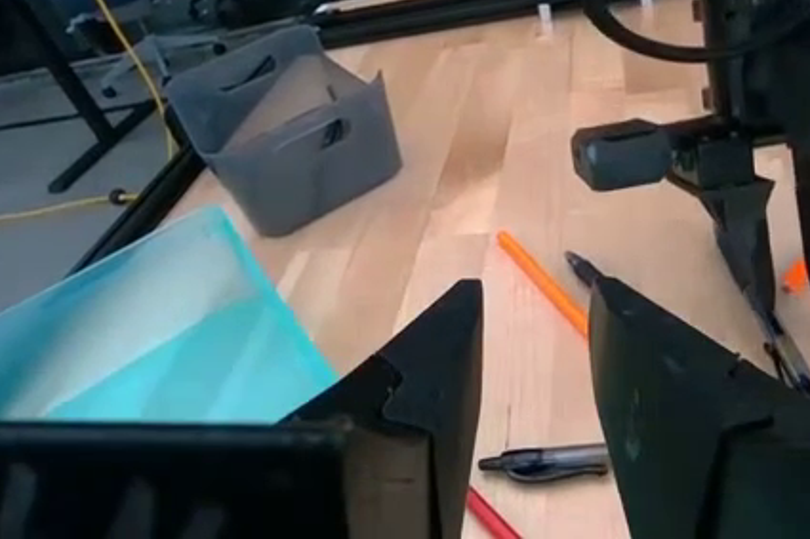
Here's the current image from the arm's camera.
Query: Gripper tips nearest to the orange pencil at <511, 246> or the teal bin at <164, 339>?
Result: orange pencil
Query: How deep is the black pen at <534, 465> relative to the fingertips, in the gripper's pointing direction (mm)? Leave out the unit.
Result: 116
